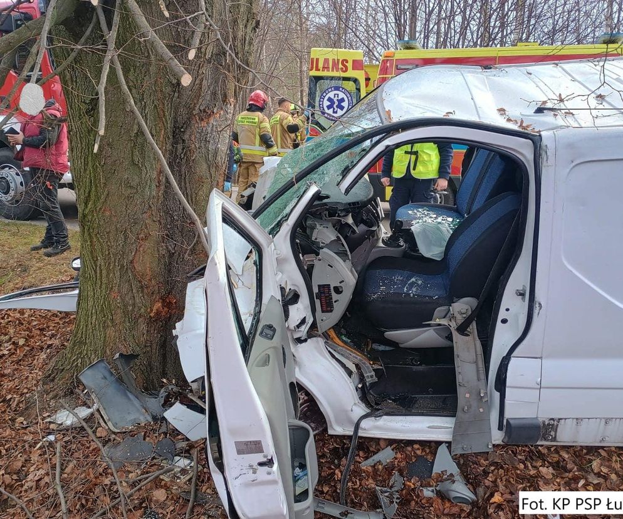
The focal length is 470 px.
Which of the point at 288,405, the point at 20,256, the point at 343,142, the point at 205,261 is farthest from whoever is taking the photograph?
the point at 20,256

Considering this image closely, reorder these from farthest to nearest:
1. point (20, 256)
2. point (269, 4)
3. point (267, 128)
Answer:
point (267, 128) > point (20, 256) > point (269, 4)

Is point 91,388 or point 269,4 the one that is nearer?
point 91,388

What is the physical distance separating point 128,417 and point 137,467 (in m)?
0.36

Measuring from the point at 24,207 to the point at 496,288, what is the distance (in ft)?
22.3

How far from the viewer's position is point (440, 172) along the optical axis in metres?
5.04

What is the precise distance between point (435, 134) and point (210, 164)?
4.79 ft

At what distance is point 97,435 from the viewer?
111 inches

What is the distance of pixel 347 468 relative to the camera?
2518 mm

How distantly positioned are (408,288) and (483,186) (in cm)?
99

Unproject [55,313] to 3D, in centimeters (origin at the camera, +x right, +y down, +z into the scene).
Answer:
(-230, 48, 426)

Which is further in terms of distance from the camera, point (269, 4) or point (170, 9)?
point (269, 4)

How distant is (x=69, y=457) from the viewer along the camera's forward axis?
270cm

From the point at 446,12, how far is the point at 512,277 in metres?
9.29

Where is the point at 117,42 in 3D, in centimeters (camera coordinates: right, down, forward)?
(-108, -121, 265)

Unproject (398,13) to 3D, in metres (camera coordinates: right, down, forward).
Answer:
(1.84, -5.18, 10.00)

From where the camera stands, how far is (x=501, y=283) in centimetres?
241

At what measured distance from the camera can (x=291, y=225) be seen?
2.47 metres

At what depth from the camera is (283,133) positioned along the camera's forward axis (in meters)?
8.14

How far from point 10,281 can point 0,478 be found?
10.5 feet

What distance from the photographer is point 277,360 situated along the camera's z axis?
204cm

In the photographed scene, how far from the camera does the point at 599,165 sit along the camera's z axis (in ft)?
7.08

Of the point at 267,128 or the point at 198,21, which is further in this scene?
the point at 267,128
